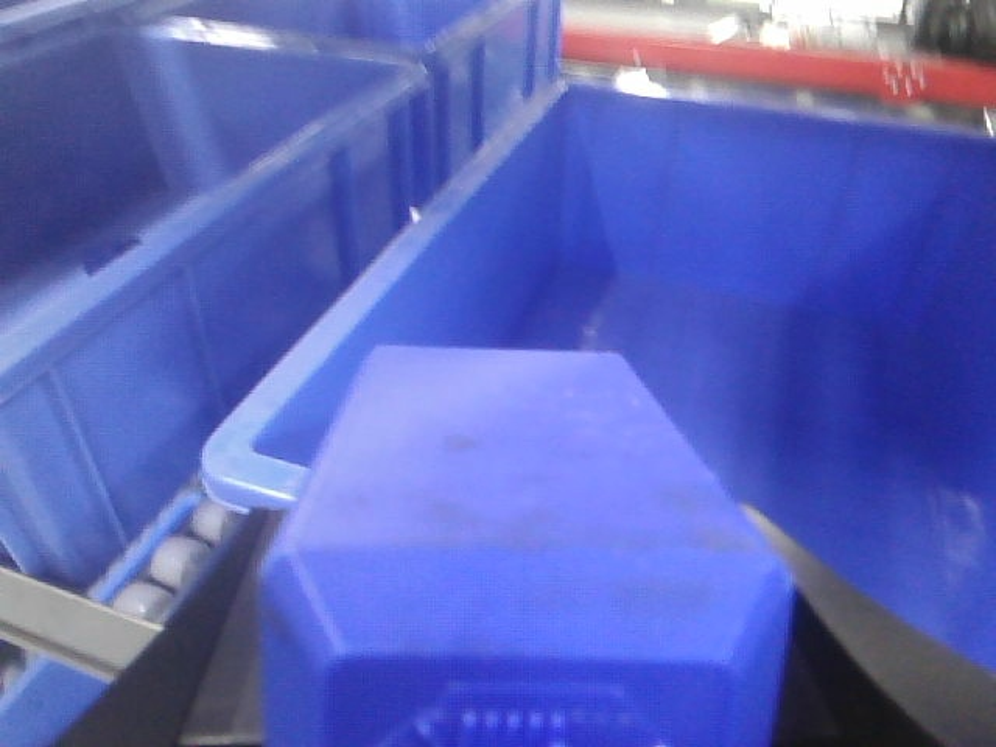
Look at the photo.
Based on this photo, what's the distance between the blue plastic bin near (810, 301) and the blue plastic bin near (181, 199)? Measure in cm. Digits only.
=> 63
